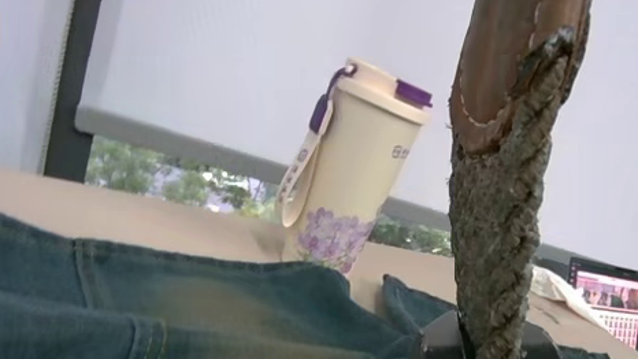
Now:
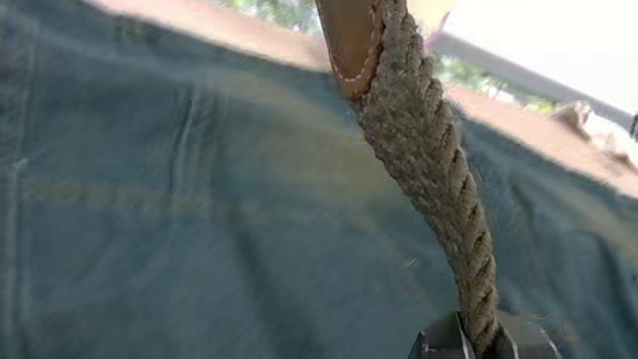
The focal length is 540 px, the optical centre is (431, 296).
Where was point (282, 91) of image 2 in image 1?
[228, 292]
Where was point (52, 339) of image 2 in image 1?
out of view
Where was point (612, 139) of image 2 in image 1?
[550, 285]
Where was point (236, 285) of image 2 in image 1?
out of view
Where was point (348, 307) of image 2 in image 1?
out of view
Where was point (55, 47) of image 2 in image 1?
[11, 291]
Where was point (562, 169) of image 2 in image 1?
hidden
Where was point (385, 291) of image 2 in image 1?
out of view
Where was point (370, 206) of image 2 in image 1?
out of view
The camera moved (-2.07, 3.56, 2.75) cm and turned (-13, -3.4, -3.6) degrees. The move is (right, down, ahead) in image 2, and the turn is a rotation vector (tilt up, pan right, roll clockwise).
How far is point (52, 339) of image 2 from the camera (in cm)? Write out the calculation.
In image 1: out of view, so can't triangulate
Depth: about 13.5 cm
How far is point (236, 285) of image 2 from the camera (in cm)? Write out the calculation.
In image 1: out of view, so can't triangulate
Depth: about 18.4 cm
